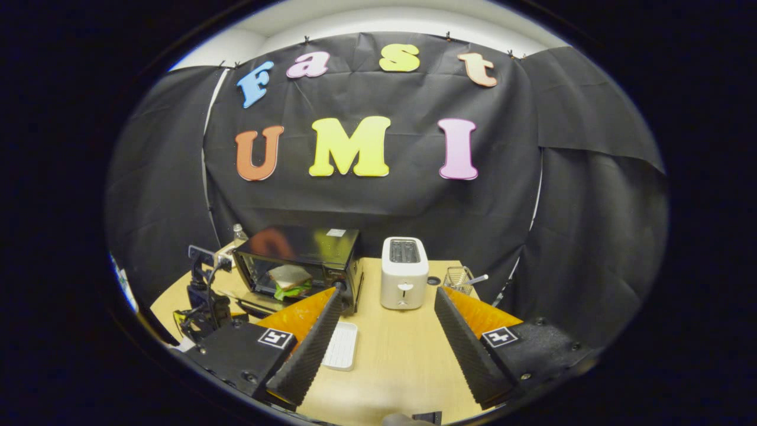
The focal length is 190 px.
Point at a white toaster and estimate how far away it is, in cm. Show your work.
Position in the image: (403, 253)
Edge pixels: (382, 272), (428, 273)
Size in pixels = sqrt((428 - 382)**2 + (273 - 272)**2) = 46 px
True size ~ 11.4 cm
Distance = focal length * true size / size in pixels = 190 * 11.4 / 46 = 47.1 cm
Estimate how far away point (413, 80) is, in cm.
65.3
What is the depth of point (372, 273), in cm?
66.3
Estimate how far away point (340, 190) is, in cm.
79.4
